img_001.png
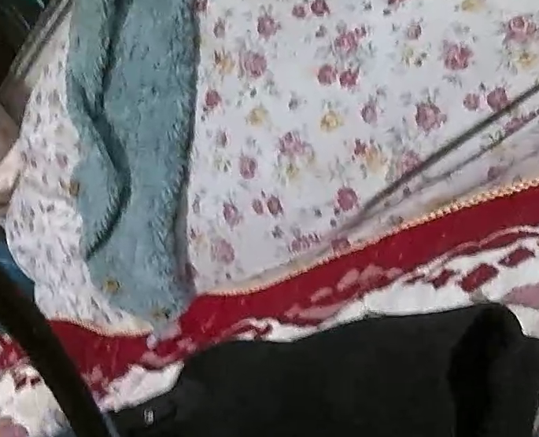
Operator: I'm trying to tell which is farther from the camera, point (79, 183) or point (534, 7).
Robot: point (79, 183)
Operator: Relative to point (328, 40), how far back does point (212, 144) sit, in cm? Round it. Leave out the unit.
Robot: 10
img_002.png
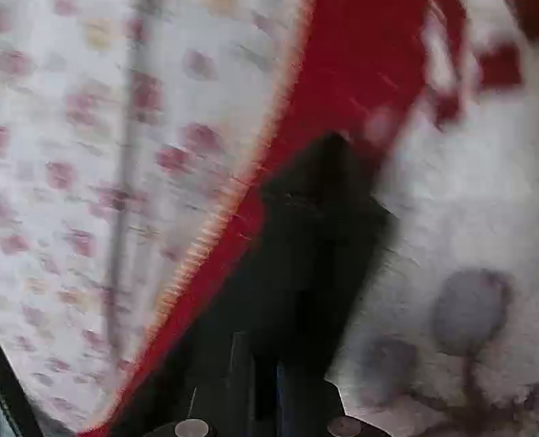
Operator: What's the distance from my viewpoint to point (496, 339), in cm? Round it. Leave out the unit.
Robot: 9
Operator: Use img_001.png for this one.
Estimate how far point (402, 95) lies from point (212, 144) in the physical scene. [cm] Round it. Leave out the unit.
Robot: 25
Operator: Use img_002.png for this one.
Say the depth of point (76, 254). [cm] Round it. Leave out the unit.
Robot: 35
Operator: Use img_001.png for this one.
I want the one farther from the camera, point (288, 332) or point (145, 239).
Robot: point (145, 239)
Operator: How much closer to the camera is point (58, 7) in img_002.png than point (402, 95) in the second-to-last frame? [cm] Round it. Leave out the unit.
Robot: 17
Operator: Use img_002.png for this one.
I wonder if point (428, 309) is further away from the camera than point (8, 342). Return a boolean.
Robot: False
